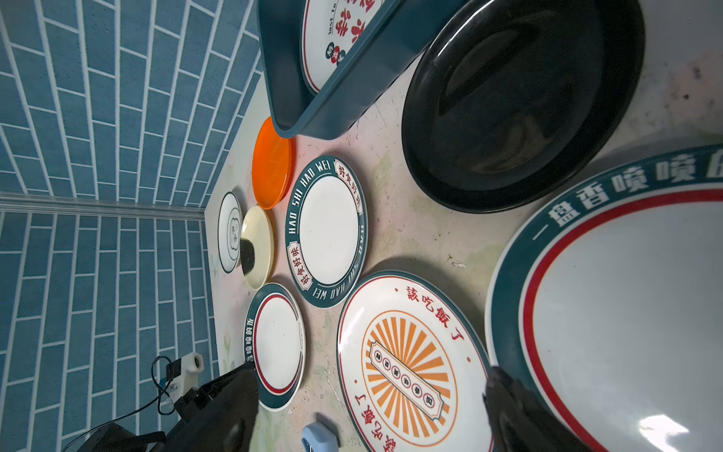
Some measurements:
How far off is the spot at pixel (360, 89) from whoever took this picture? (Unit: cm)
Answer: 24.4 cm
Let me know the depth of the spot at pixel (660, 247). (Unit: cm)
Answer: 13.3 cm
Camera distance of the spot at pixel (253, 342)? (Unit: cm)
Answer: 47.7 cm
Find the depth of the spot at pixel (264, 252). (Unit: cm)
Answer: 48.9 cm
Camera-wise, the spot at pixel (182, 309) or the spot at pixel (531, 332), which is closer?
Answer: the spot at pixel (531, 332)
